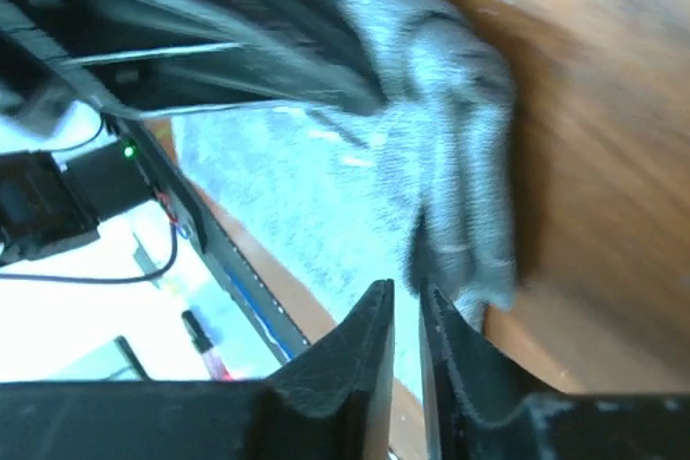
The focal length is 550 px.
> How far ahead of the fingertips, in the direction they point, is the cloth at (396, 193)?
1.2 in
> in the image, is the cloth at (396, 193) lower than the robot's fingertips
no
